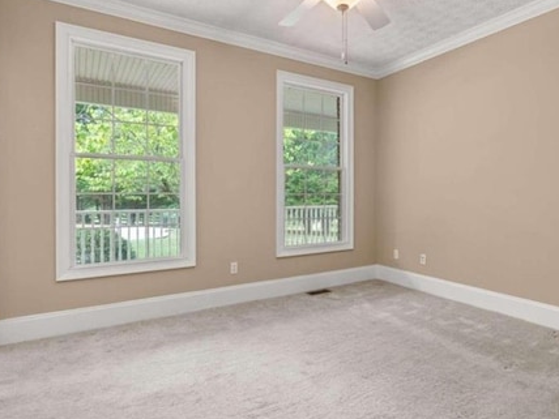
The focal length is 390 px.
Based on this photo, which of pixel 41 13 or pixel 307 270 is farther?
pixel 307 270

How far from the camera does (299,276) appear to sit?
14.7 feet

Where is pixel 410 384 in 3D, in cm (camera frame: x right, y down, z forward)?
(79, 104, 224)

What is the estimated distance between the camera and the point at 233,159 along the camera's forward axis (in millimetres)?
4076

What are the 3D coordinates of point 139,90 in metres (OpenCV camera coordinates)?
(-1.24, -1.07, 3.67)

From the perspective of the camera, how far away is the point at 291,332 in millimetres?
3202

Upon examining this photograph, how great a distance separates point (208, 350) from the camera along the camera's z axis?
2.88 metres

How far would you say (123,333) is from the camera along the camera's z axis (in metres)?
3.30

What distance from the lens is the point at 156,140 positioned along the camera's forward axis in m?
3.77

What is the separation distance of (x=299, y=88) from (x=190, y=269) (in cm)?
238

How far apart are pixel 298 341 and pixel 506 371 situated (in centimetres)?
145

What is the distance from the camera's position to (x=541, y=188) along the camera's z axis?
125 inches

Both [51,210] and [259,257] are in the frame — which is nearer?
[51,210]

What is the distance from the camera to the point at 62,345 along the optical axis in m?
3.09

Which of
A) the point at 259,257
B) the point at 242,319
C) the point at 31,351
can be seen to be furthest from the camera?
the point at 259,257

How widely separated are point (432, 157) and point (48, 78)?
12.1 ft

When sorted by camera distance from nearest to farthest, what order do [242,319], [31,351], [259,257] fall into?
[31,351]
[242,319]
[259,257]

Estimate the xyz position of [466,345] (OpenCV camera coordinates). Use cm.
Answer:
(141, 102, 278)

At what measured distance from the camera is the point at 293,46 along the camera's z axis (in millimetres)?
4275

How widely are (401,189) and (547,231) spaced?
5.88 feet

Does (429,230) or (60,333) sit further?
(429,230)

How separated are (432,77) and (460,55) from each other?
1.27 feet

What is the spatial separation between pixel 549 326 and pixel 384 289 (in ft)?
5.79
